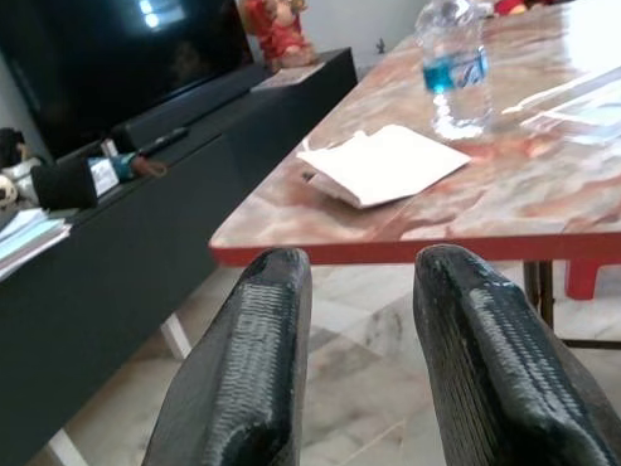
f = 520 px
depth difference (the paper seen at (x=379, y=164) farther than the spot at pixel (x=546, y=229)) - 10.4 cm
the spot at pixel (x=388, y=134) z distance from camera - 45.0 cm
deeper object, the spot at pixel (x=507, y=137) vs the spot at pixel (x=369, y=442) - the spot at pixel (x=369, y=442)
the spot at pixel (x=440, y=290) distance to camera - 8.1 cm
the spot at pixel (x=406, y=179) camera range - 38.2 cm
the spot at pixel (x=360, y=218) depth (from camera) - 37.8 cm
